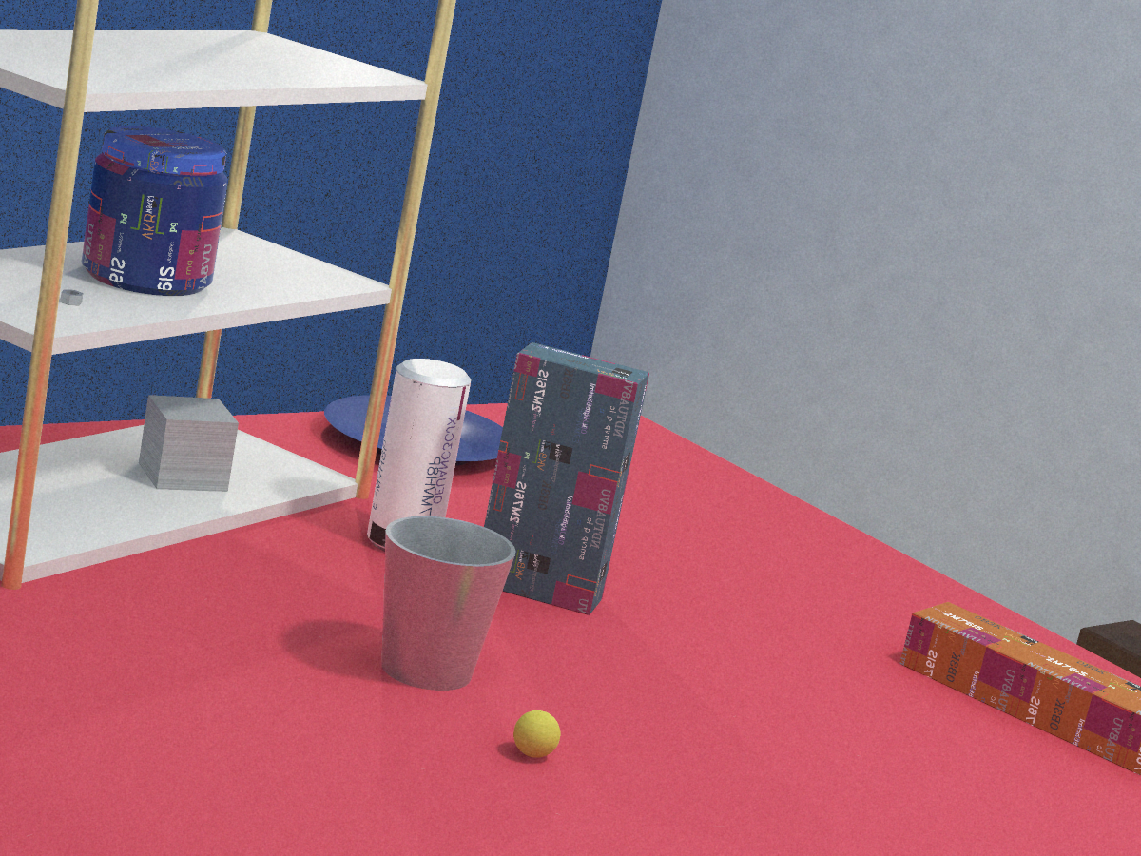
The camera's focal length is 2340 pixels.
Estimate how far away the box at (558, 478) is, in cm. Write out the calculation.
Actual size ≈ 17.5 cm
Edge pixels: (533, 599), (584, 355)
Size in pixels = √((584 - 533)² + (599 - 355)²) = 249 px
Distance from the camera = focal length × actual size / size in pixels = 2340 × 17.5 / 249 = 164.5 cm
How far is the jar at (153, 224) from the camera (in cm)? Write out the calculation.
Actual size ≈ 11.8 cm
Edge pixels: (143, 293), (167, 129)
Size in pixels = √((167 - 143)² + (293 - 129)²) = 166 px
Distance from the camera = focal length × actual size / size in pixels = 2340 × 11.8 / 166 = 166.3 cm
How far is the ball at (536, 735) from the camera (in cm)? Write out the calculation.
Actual size ≈ 2.7 cm
Edge pixels: (536, 710), (536, 757)
Size in pixels = 757 - 710 = 47 px
Distance from the camera = focal length × actual size / size in pixels = 2340 × 2.7 / 47 = 134.4 cm
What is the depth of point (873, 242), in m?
4.570
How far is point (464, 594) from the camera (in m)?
1.426
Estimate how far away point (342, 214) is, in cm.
449.2
